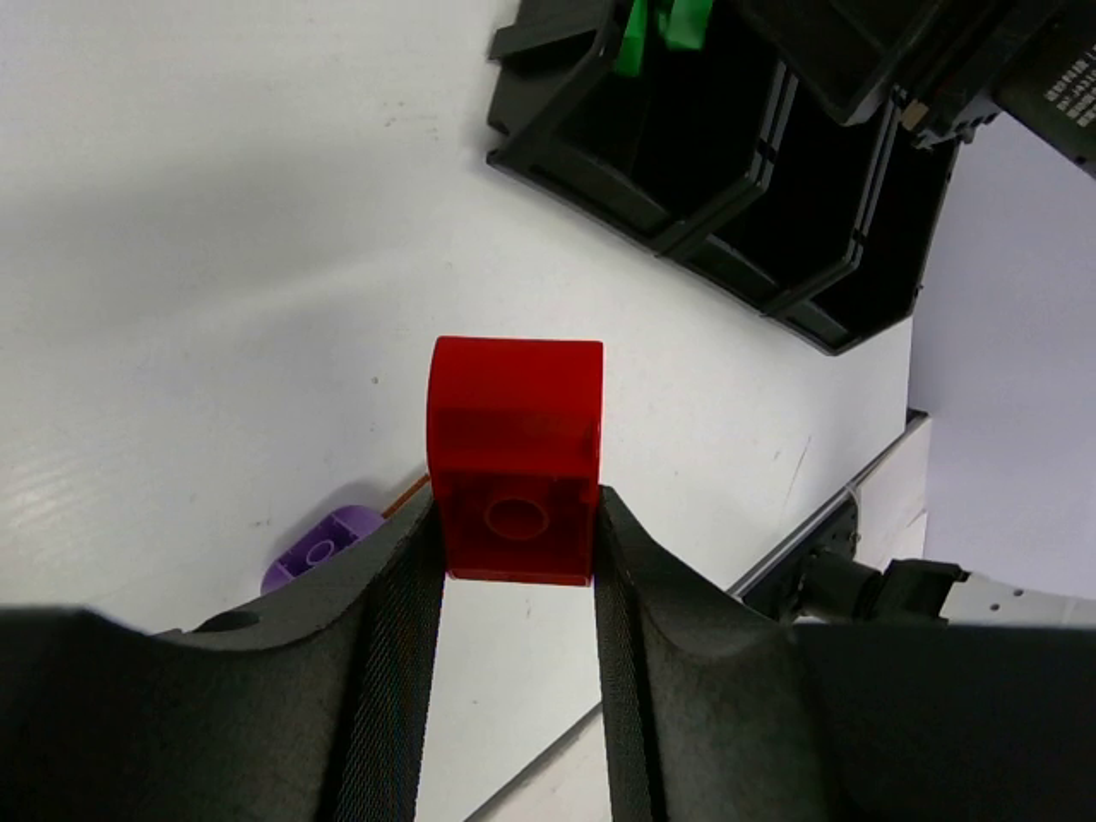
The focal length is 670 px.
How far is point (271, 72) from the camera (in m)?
0.246
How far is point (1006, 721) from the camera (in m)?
0.031
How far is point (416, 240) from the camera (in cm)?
30.1
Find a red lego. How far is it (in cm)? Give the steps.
Location: (511, 403)
Edges: (429, 458), (598, 463)
Apparent size = √((598 − 429)² + (463 − 458)²) = 169 px
Physical size ≈ 3.1 cm
Distance = focal length × physical size ÷ apparent size = 670 × 3.1 ÷ 169 = 12.3 cm
